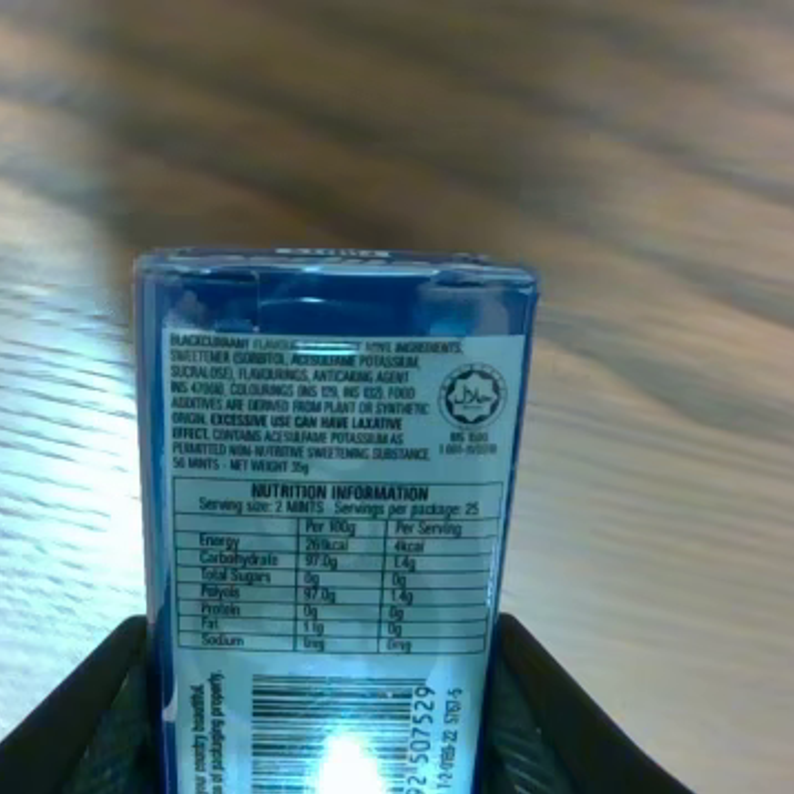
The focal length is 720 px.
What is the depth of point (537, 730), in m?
0.064
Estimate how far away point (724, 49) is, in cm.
10.3
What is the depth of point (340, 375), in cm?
6.8
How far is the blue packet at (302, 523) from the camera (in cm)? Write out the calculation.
Actual size: about 3.7 cm
Edges: (145, 523), (504, 523)
Size in pixels = 504 - 145 = 359 px
Distance = focal length * actual size / size in pixels = 720 * 3.7 / 359 = 7.4 cm
